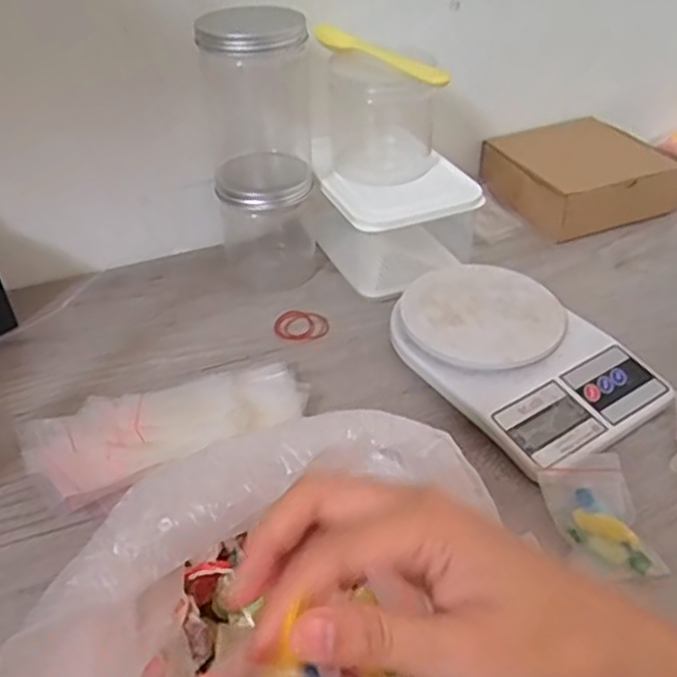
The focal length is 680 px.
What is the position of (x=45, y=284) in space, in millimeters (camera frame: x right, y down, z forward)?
(-293, -54, 683)

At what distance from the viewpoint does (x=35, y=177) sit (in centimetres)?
63.6

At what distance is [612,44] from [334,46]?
2.761 feet

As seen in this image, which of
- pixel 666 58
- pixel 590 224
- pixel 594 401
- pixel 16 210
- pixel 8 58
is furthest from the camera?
pixel 666 58

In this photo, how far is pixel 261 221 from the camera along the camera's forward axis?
0.622 metres

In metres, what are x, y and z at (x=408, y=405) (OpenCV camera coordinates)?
(0.055, 0.053, 0.544)

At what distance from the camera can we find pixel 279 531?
22.3 cm

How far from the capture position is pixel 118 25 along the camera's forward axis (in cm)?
59.3

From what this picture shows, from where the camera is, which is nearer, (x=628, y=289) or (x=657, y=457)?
(x=657, y=457)

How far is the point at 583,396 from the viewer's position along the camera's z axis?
51.5cm

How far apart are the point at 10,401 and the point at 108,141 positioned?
0.261 meters

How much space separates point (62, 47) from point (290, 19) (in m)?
0.204

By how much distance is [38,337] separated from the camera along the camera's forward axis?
61.4 cm

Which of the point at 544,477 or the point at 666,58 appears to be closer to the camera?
the point at 544,477

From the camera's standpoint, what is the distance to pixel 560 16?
129.4cm

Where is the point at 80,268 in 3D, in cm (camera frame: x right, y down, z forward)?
(-26.1, -7.1, 69.3)

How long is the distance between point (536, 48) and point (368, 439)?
1304 mm

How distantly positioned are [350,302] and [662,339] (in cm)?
28.4

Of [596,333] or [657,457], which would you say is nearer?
[657,457]

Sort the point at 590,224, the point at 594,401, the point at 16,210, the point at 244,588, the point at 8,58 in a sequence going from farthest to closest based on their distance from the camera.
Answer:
1. the point at 590,224
2. the point at 16,210
3. the point at 8,58
4. the point at 594,401
5. the point at 244,588

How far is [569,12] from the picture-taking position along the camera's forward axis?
1.274 m

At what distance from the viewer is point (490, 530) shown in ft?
0.723

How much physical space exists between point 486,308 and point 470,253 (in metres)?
0.116
